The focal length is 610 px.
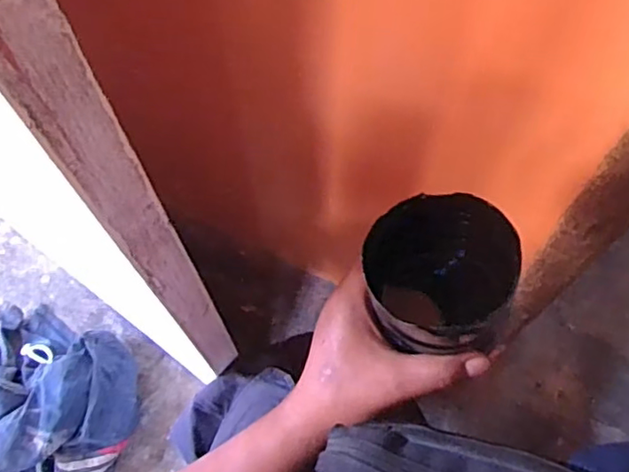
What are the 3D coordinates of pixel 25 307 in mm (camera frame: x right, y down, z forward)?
(-473, 117, 1005)

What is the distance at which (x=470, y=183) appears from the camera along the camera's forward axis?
604 mm

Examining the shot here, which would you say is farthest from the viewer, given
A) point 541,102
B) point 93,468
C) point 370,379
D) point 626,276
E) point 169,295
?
point 626,276

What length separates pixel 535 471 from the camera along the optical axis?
33.1cm

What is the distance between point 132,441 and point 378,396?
64.2 cm

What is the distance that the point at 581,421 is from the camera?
3.042 ft

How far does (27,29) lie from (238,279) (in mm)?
773

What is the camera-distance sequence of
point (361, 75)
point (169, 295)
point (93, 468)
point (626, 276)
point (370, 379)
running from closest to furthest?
point (370, 379) < point (169, 295) < point (361, 75) < point (93, 468) < point (626, 276)

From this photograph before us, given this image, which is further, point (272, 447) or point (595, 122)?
point (595, 122)

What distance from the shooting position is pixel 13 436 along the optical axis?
0.83 m

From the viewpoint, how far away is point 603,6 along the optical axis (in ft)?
1.26

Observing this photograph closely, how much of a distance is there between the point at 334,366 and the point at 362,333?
28 mm

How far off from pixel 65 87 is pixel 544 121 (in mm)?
382

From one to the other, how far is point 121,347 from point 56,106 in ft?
2.52

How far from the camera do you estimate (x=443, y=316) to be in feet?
1.34

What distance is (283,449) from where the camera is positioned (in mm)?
408

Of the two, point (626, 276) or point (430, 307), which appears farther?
point (626, 276)

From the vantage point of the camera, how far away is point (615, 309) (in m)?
0.99

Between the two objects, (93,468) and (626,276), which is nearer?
(93,468)

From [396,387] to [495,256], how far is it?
0.343 ft

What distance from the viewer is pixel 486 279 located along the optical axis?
40.1 centimetres

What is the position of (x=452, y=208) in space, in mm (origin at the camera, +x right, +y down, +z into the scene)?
(84, -16, 372)

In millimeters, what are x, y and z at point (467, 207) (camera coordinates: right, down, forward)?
(93, -18, 374)
